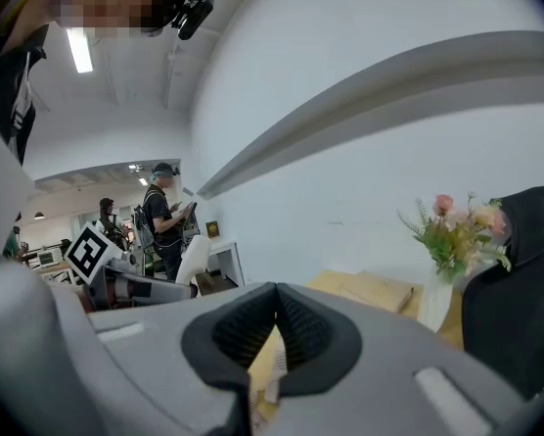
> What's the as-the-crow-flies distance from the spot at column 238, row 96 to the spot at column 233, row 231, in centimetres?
About 137.9 cm
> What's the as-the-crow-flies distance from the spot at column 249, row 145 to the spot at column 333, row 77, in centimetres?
About 60.7 cm
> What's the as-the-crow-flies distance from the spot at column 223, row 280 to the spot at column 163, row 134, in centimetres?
About 284.1 cm
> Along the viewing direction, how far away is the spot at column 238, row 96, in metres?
About 0.863 m
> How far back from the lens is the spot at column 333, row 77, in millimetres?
About 362 mm
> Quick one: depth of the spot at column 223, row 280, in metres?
About 2.354 m
